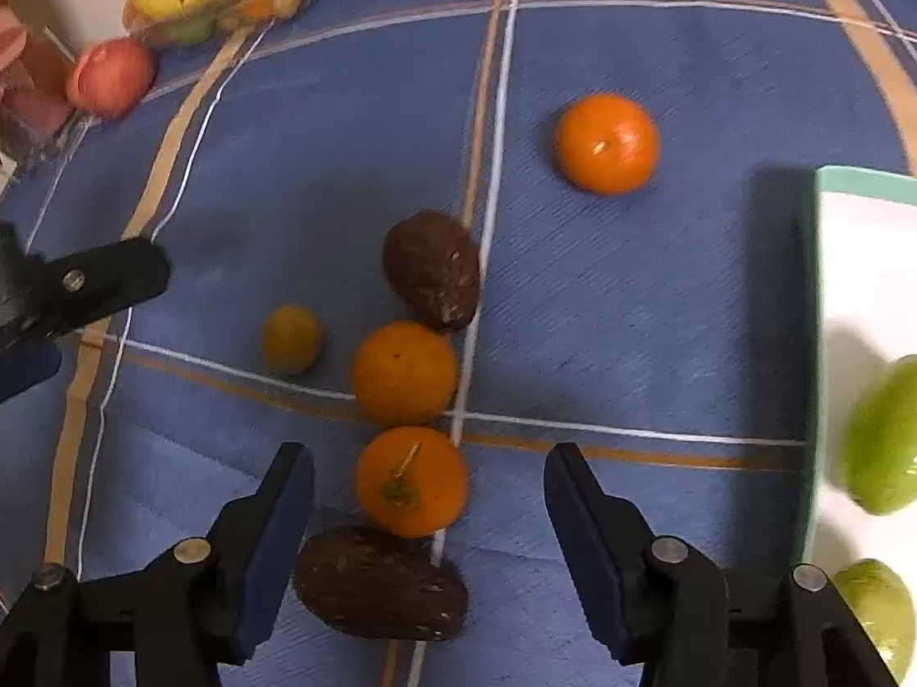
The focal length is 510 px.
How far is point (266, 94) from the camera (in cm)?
28.7
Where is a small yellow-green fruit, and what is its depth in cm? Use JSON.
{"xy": [291, 339], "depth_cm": 18.7}
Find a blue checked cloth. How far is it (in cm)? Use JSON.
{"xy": [673, 294], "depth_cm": 16.0}
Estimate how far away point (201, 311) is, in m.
0.234
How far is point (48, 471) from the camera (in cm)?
24.1
